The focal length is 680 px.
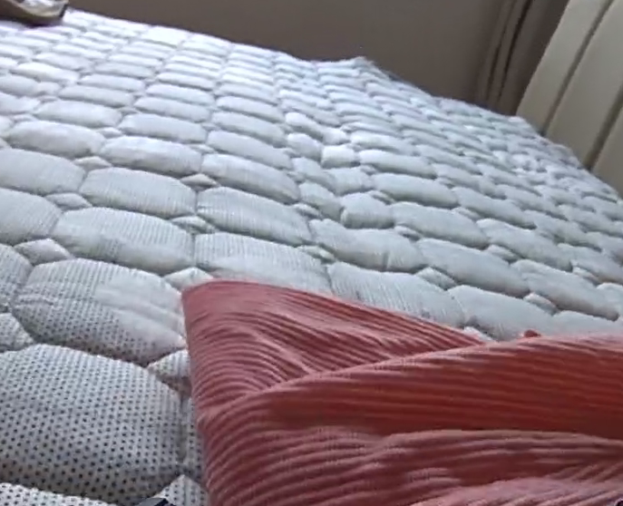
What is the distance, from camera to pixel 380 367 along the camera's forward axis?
18.8cm

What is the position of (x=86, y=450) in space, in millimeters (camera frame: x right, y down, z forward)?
(-66, 55, 184)

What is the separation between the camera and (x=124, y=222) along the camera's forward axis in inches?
13.45

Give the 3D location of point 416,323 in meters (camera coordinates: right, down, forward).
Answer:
(0.036, 0.024, 0.233)

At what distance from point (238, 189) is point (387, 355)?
0.803ft

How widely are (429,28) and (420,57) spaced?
0.093 meters

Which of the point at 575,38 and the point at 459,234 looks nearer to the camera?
the point at 459,234

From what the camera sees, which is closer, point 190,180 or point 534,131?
point 190,180

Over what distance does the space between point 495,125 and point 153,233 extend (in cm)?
81.0

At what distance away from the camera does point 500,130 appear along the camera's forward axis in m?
0.995

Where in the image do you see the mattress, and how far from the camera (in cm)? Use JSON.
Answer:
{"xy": [45, 216], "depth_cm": 32.3}

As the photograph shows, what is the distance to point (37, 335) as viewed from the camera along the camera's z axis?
23.1cm

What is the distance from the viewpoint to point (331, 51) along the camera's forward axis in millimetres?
1937

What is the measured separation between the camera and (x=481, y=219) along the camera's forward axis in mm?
511

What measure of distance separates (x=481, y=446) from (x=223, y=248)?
19.7cm

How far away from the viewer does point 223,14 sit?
186.8cm

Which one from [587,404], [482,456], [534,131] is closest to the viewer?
[482,456]

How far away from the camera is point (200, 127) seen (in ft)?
1.781
